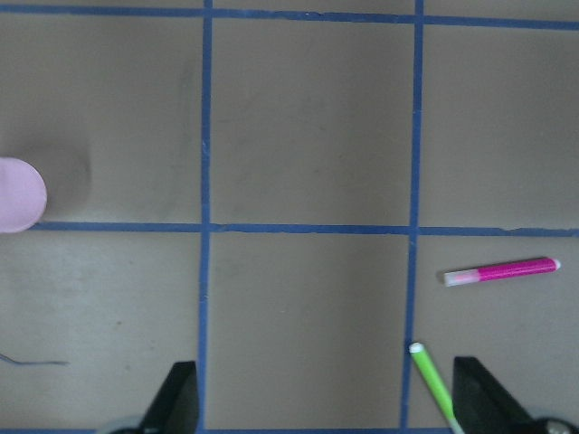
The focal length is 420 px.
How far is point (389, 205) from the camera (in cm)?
48.4
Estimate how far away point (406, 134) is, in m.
0.481
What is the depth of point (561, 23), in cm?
48.4
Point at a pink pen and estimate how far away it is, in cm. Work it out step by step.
Position in the image: (545, 264)
Edges: (444, 279), (560, 263)
Size in the image = √((560 - 444)² + (279 - 263)²) = 117 px
Physical size ≈ 13.8 cm
Distance = focal length × physical size / size in the image = 420 × 13.8 / 117 = 49.5 cm
